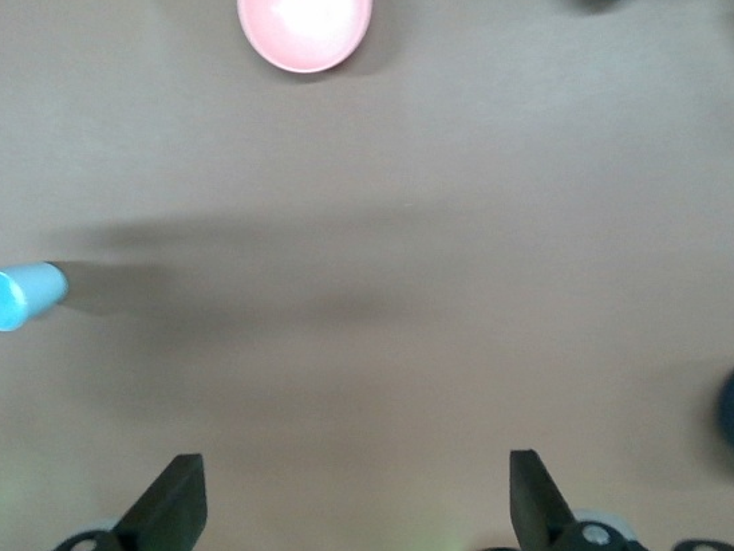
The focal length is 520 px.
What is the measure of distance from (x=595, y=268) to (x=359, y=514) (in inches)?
18.28

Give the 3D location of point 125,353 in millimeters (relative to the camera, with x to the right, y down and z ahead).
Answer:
(-334, 108, 734)

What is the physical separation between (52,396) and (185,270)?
306mm

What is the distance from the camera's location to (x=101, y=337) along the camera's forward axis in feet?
2.409

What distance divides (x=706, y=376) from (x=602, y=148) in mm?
298

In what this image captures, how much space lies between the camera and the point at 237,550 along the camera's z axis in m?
0.793

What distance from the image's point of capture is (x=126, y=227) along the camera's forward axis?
2.234 feet

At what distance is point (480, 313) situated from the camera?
62.1cm

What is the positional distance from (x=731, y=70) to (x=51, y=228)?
82.6 centimetres

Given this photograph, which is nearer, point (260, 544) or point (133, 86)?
point (133, 86)

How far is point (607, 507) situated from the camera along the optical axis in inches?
25.88

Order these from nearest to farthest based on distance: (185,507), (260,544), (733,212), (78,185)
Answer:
1. (185,507)
2. (733,212)
3. (78,185)
4. (260,544)

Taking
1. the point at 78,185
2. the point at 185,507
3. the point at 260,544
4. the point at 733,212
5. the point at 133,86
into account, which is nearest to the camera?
the point at 185,507

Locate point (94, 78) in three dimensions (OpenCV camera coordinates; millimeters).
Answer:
(-328, -238, 635)

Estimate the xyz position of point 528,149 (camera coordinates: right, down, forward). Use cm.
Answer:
(17.8, -13.9, 56.1)

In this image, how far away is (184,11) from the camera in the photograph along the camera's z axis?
59.4cm

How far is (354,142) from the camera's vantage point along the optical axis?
0.596 m

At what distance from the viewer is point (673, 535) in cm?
65.1

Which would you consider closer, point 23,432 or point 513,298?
point 513,298

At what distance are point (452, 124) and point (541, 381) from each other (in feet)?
1.075

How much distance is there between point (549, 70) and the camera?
53.5cm

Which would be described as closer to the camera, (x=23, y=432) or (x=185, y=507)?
(x=185, y=507)

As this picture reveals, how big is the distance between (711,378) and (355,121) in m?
0.515
